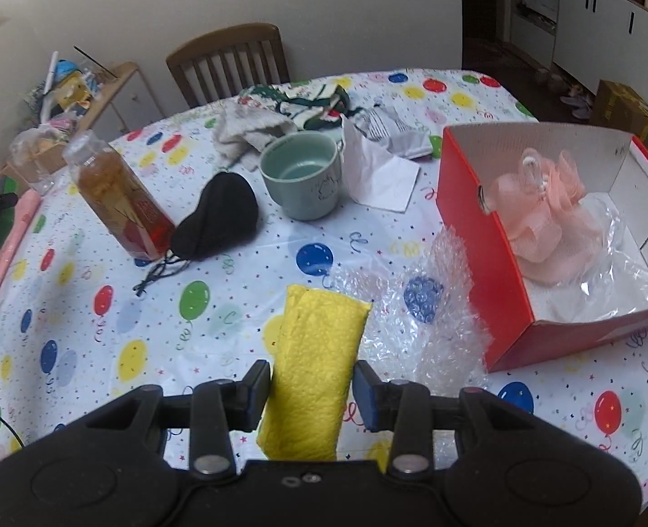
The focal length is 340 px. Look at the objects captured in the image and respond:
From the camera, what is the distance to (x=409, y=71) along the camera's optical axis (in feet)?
1.909

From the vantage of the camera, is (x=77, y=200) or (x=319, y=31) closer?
(x=77, y=200)

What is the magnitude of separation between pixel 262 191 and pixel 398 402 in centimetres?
39.1

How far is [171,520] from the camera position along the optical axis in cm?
3.7

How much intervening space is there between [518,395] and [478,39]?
3.351 m

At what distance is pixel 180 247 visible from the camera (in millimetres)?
404

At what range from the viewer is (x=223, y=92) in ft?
3.953

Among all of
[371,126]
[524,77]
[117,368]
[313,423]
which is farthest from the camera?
[524,77]

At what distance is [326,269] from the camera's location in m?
0.353

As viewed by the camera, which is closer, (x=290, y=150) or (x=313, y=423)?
(x=313, y=423)

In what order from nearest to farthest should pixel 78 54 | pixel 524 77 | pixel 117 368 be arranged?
1. pixel 117 368
2. pixel 78 54
3. pixel 524 77

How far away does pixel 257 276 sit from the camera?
0.363 m

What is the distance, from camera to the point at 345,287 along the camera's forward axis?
33.7 cm

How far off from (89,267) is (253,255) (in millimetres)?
287

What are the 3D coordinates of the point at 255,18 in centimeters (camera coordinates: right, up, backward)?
(-23.9, 91.0, -98.6)

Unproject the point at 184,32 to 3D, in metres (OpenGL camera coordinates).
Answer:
(-0.508, 0.882, -0.971)

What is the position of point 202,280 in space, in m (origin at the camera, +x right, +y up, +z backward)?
(-0.140, -0.018, -0.374)

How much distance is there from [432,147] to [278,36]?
0.874m

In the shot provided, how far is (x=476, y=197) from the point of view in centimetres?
25.2

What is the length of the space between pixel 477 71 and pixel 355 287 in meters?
2.505

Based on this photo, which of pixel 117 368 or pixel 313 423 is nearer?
pixel 313 423

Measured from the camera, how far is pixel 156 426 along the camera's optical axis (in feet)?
0.227

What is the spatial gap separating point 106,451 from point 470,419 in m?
0.083
